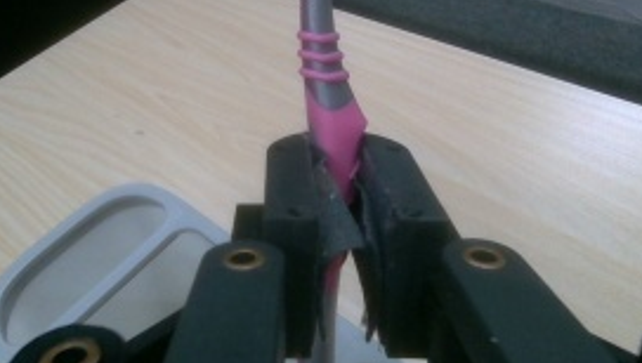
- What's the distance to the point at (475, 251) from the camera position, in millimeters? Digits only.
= 74
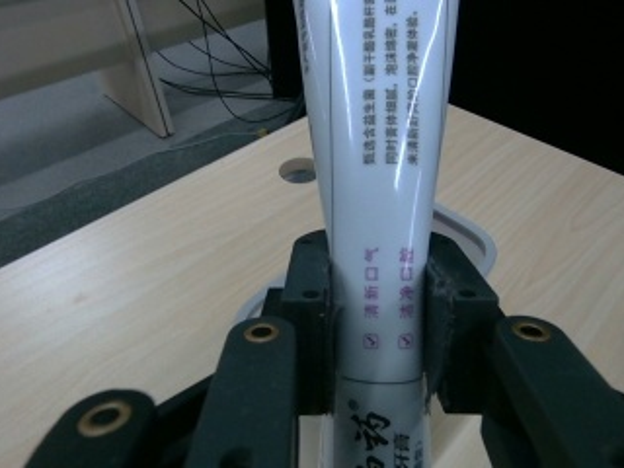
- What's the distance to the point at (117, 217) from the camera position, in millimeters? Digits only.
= 438
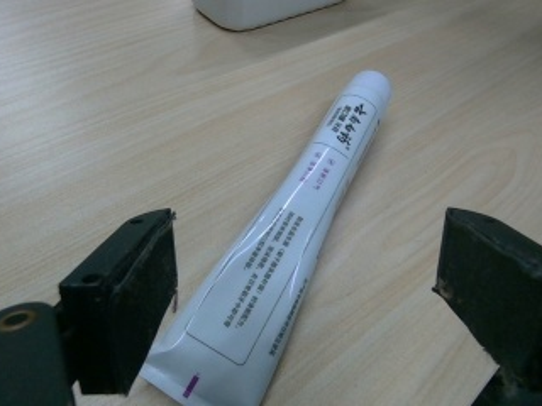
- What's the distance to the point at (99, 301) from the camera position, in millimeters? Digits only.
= 64
